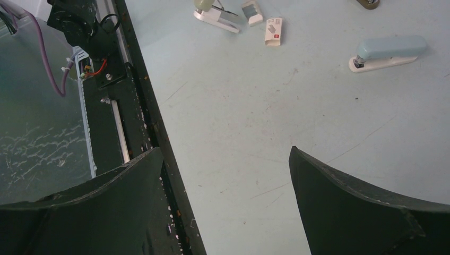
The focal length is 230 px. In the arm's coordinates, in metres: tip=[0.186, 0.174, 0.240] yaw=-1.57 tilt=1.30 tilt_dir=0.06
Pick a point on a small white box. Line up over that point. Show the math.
Small white box: pixel (274, 24)
Spot straight below the gripper: (254, 194)
Offset right in the picture ≈ 0.056 m
Offset up in the picture ≈ 0.321 m
Picture right, in the arm's axes = (cos(yaw), sin(yaw)) = (cos(-1.57), sin(-1.57)) = (0.001, -1.000)
Picture up, in the arm's axes = (-sin(yaw), cos(yaw)) = (1.000, 0.001)
Move = offset right × picture right + offset up × picture up = 0.056 × (0.001, -1.000) + 0.321 × (1.000, 0.001) = (0.321, -0.056) m
Target = tip + move = (0.186, 0.174) + (0.321, -0.056) = (0.507, 0.118) m
Length of the move = √(0.321² + (-0.056)²) = 0.326 m
Lined up already (within 0.02 m)? 0.326 ≥ 0.02, so no
